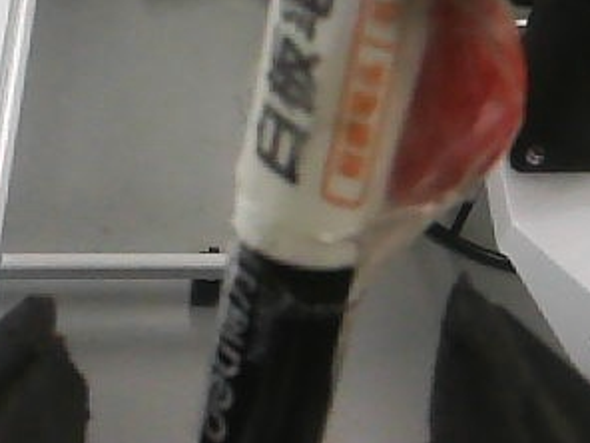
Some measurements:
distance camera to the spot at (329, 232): 8.8 centimeters
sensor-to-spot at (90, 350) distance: 122.1 centimeters
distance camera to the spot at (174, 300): 126.5 centimeters
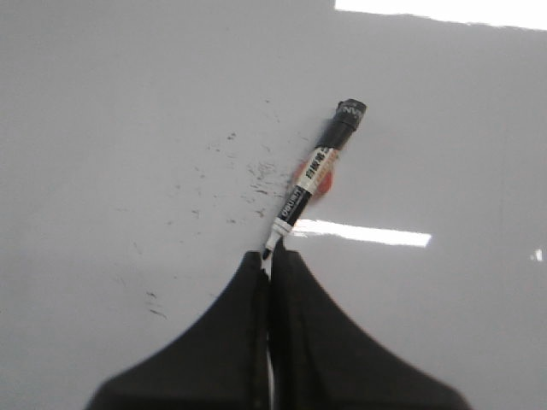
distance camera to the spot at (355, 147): 34.1 centimeters
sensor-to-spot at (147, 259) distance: 32.2 centimeters
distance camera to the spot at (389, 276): 32.6 centimeters
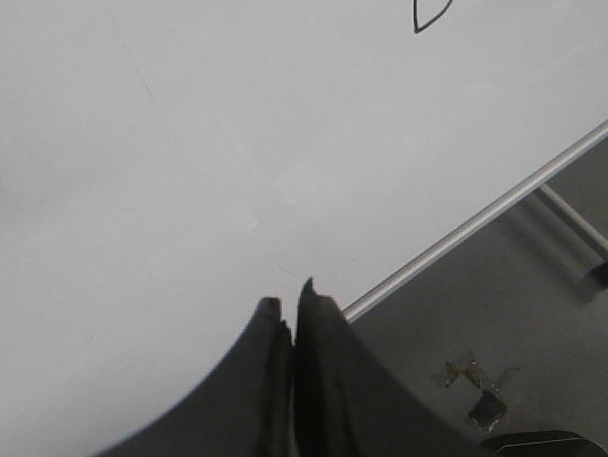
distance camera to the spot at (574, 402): 113.7 centimeters
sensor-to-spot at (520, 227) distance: 130.0 centimeters
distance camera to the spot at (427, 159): 45.0 centimeters
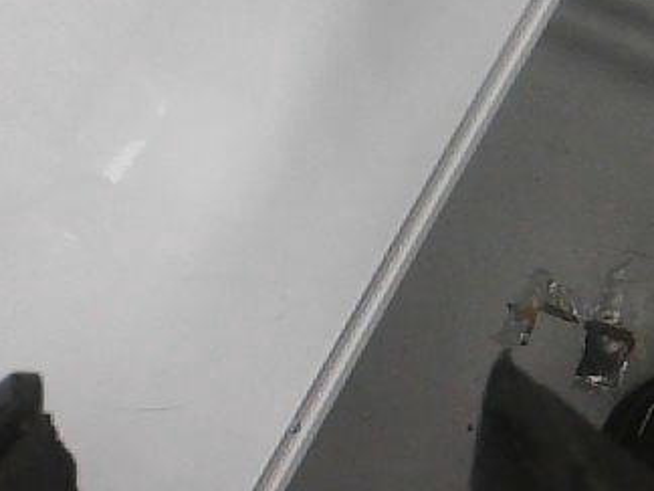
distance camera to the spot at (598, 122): 120.5 centimeters
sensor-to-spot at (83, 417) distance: 34.6 centimeters
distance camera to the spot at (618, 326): 113.9 centimeters
